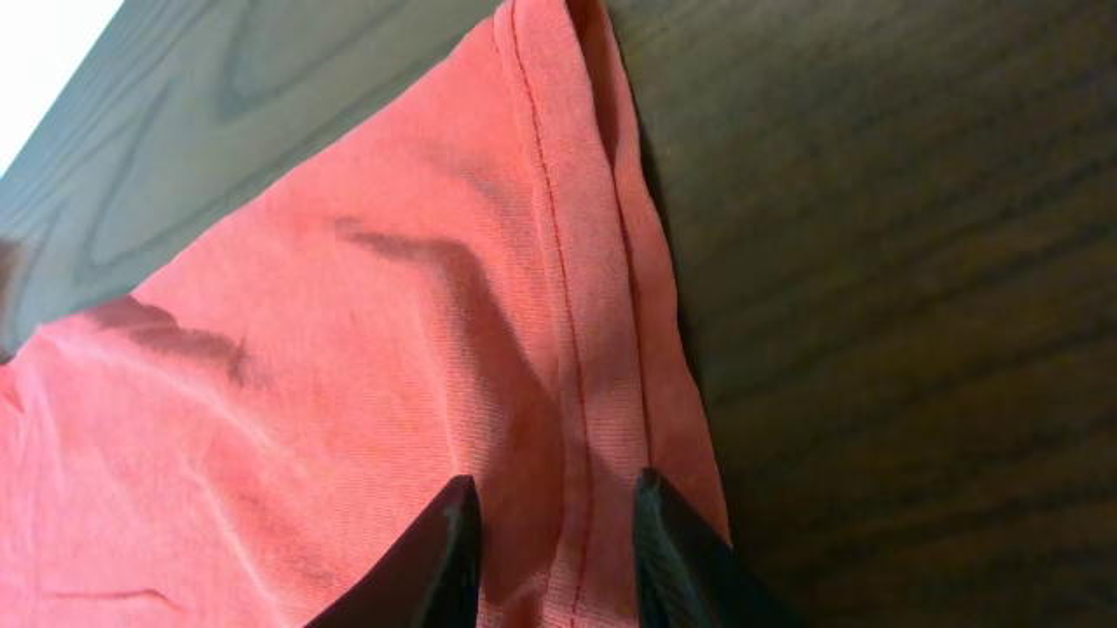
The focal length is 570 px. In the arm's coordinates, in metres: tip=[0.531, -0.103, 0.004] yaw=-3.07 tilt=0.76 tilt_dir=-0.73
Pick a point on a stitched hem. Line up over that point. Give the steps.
Stitched hem: pixel (585, 349)
Where the gripper would land: (582, 507)
Gap right in the picture ≈ 0.001 m
Gap up in the picture ≈ 0.029 m
Picture right, in the arm's axes = (cos(yaw), sin(yaw)) = (cos(-3.07), sin(-3.07)) = (-0.997, -0.072)
Picture up, in the arm's axes = (-sin(yaw), cos(yaw)) = (0.072, -0.997)
Move = gap right · picture right + gap up · picture up = 0.001 · (-0.997, -0.072) + 0.029 · (0.072, -0.997) = (0.001, -0.029) m
Target = tip + move = (0.531, -0.103) + (0.001, -0.029) = (0.532, -0.132) m
Distance to move = √(0.001² + (-0.029)²) = 0.029 m
Already lined up (within 0.02 m)? 0.029 ≥ 0.02, so no
